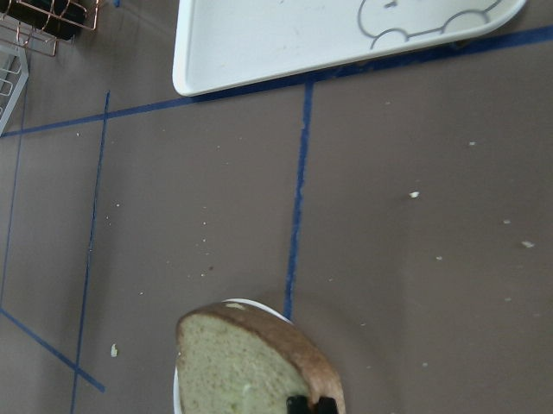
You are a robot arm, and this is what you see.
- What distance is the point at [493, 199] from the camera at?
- approximately 10.3 inches
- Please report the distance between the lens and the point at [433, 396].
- approximately 10.8 inches
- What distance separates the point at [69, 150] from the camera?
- approximately 28.1 inches
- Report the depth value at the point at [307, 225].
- approximately 14.0 inches
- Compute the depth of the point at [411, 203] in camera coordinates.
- approximately 11.7 inches
